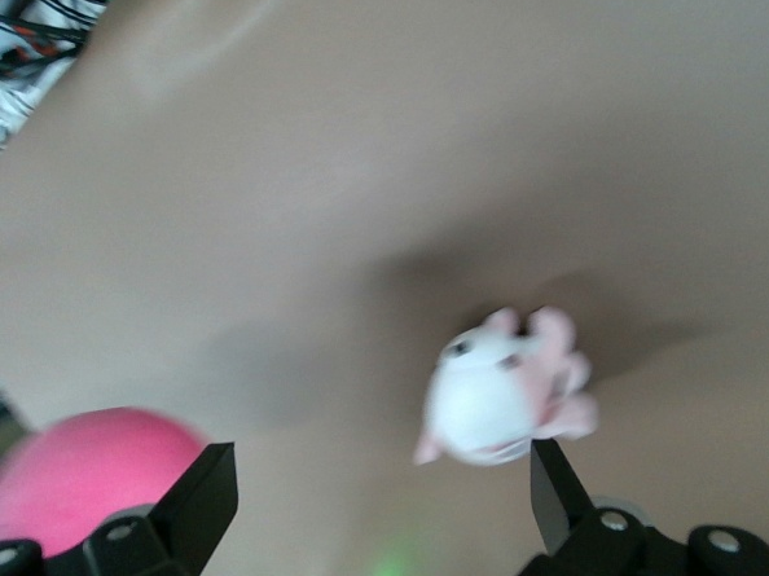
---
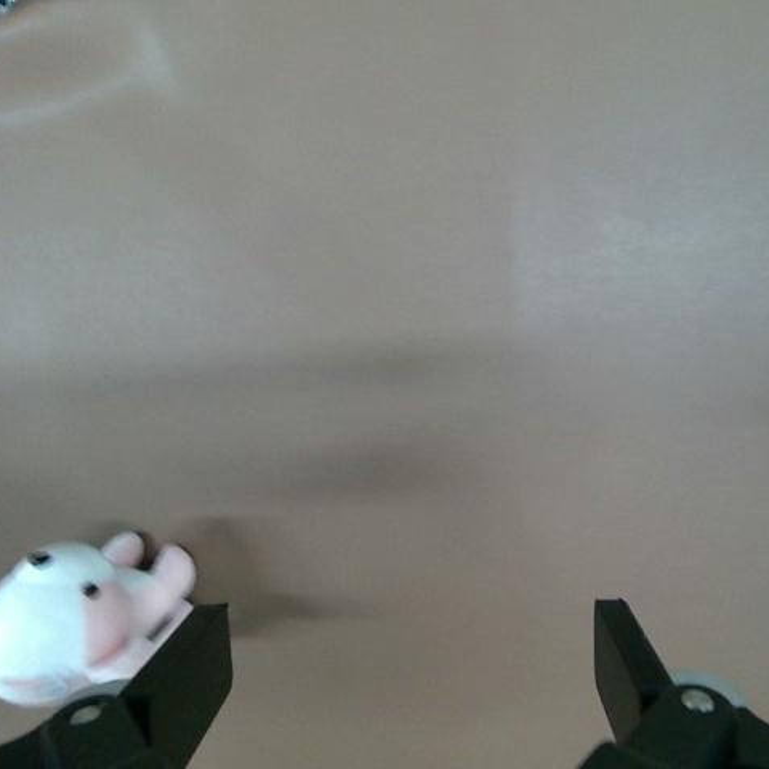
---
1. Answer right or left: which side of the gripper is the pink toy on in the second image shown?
left
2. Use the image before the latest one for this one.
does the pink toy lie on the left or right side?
right
